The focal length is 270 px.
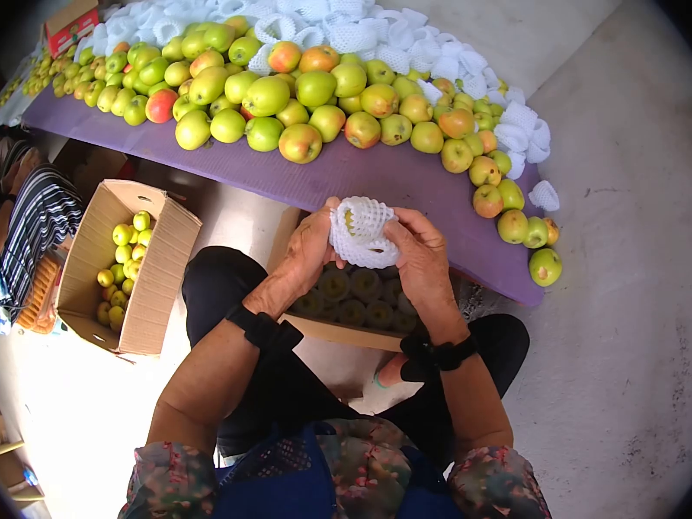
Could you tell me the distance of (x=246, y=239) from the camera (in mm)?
791

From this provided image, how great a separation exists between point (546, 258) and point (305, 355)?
66.2 cm

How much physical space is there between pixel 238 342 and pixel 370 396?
0.61 m

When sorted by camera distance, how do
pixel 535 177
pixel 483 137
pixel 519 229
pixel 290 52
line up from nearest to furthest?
pixel 290 52, pixel 519 229, pixel 483 137, pixel 535 177

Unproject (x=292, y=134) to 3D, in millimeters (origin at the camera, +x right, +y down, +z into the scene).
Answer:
(-79, -185, 359)

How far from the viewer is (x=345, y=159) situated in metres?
0.44

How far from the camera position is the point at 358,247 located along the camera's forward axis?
274 mm

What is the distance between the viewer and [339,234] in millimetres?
280

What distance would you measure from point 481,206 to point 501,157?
16.0 cm

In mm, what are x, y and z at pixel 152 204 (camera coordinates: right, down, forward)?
(-566, -165, 619)

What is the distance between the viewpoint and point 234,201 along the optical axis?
83.5cm

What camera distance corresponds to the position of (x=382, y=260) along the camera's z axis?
0.27 m

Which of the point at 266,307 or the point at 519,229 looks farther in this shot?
the point at 519,229

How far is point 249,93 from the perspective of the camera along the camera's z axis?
12.37 inches

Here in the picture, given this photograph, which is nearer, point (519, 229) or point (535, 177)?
point (519, 229)

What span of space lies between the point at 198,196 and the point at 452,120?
2.675 ft

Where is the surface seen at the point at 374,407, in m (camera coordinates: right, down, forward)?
(0.087, 0.456, 0.729)

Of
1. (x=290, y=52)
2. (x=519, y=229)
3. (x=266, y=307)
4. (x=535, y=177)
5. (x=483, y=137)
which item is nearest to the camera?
(x=266, y=307)

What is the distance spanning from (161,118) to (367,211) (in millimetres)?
431

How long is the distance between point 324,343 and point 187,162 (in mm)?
595

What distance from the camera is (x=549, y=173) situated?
1.839ft

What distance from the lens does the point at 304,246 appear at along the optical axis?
286 mm
